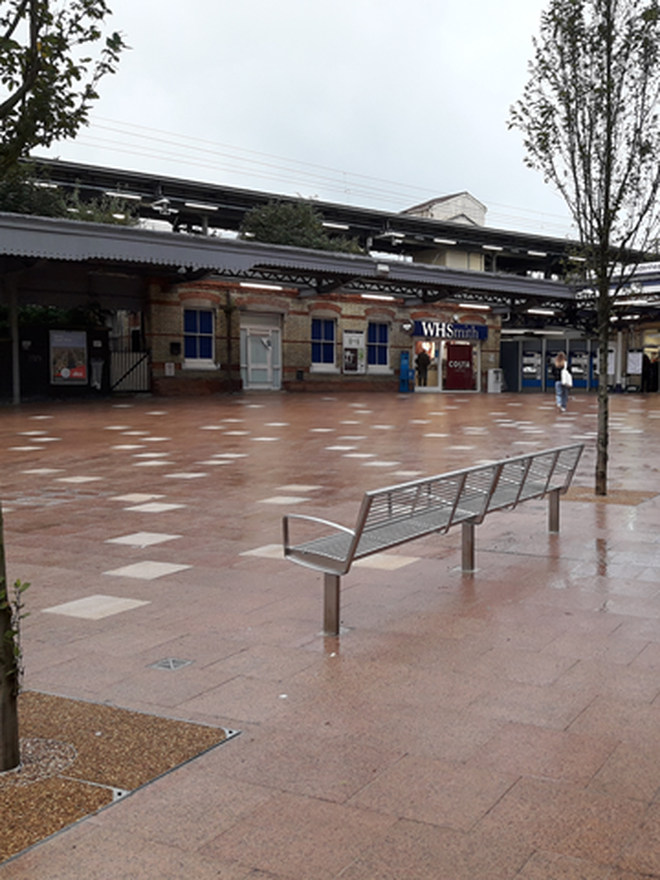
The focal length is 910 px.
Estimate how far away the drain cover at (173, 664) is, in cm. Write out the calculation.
Opposite edges: (150, 664), (189, 664)
Physical size ≈ 20.4 cm
Size in the image = 189 - 150 = 39 px
Depth = focal length · physical size / size in the image = 910 · 20.4 / 39 = 476.0 cm
